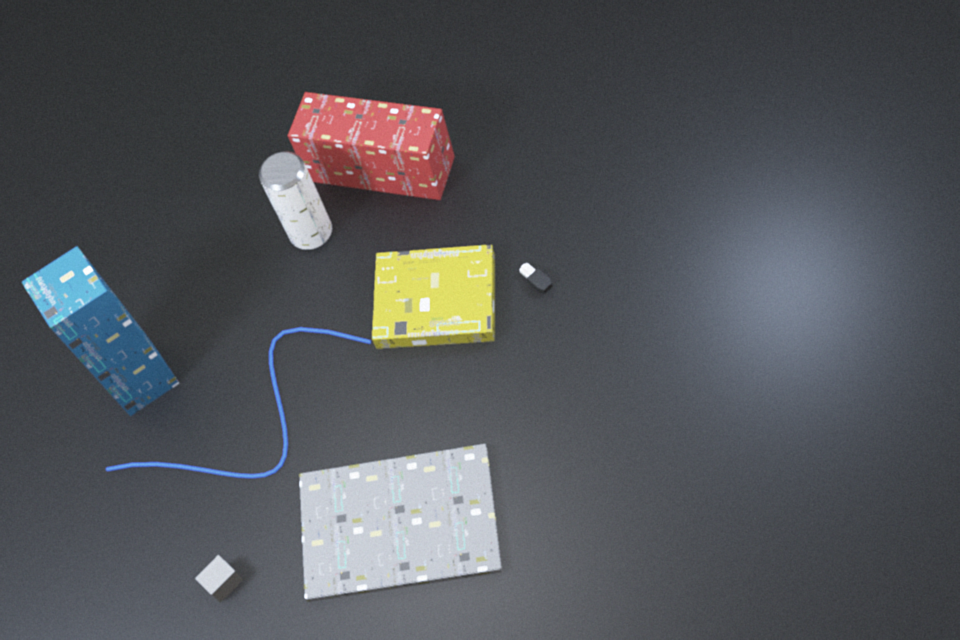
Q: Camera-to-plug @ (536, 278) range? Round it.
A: Approximately 1.5 meters
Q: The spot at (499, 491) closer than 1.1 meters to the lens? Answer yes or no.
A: No
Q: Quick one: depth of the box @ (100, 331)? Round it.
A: Approximately 1.4 meters
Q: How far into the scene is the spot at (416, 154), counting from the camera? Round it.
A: Approximately 1.5 meters
